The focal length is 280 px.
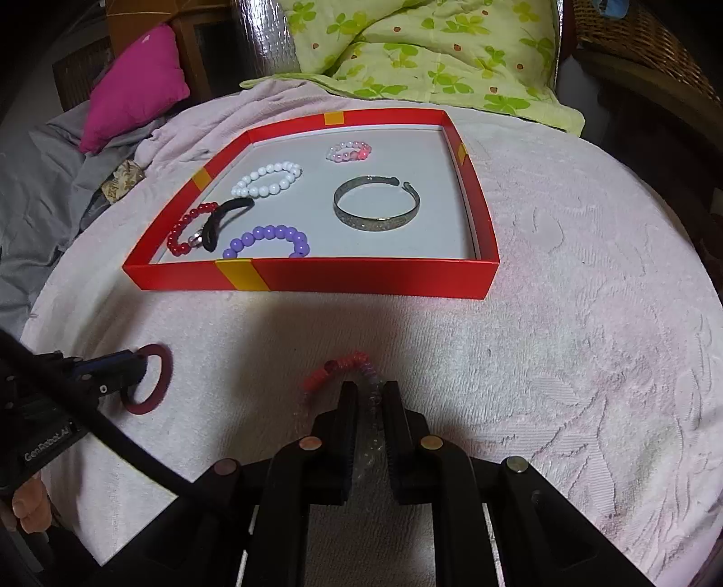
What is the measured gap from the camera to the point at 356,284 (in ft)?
0.478

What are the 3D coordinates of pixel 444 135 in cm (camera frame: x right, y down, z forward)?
(9.0, -21.2, 26.2)

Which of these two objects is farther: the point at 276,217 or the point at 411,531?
the point at 276,217

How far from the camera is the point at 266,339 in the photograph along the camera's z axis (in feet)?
0.473

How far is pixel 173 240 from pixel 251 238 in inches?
3.68

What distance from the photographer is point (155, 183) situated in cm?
35.3

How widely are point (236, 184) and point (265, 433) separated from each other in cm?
22.9

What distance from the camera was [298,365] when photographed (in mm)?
134

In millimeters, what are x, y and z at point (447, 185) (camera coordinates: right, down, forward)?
(66, -109, 202)

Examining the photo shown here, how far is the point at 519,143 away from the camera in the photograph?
0.923ft

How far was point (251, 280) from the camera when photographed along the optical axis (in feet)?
0.497

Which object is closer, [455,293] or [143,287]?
[455,293]

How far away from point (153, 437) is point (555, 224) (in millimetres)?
323

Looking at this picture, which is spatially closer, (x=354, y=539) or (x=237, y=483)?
(x=237, y=483)

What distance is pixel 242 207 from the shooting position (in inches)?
8.35

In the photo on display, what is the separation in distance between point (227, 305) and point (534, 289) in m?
0.192

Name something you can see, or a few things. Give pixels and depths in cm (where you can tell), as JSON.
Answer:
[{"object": "purple bead bracelet", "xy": [269, 240]}, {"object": "white bead bracelet", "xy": [267, 179]}, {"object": "small pink bead ring", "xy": [349, 151]}, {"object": "shallow red tray", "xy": [375, 277], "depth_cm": 14.0}, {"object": "open silver bangle", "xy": [377, 210]}, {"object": "red-to-purple spiral coil tie", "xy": [340, 367]}]

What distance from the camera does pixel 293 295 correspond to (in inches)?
6.21
